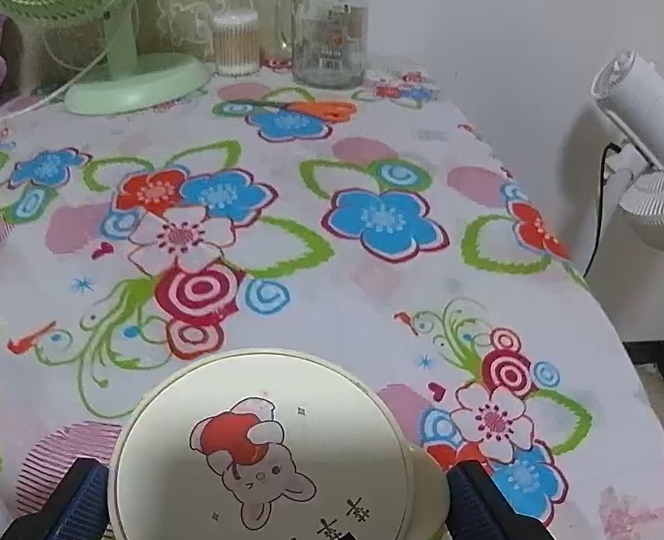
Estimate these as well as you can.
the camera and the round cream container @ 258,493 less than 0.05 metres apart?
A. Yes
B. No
B

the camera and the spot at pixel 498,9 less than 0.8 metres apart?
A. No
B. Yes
B

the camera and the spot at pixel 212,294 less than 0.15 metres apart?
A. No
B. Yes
A

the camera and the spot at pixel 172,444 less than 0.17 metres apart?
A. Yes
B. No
A

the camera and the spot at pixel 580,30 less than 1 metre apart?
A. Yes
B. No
A

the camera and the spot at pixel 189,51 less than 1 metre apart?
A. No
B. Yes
B

